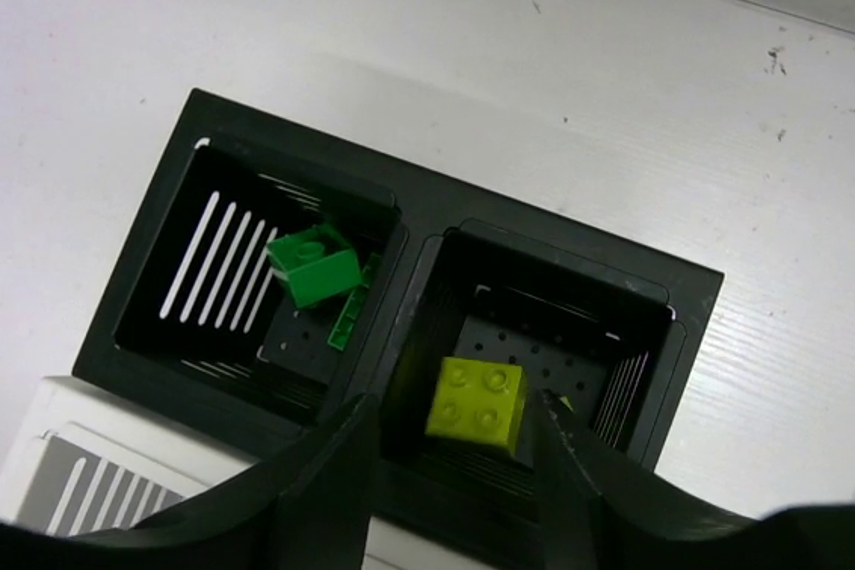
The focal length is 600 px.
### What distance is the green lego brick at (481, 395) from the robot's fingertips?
0.081 meters.

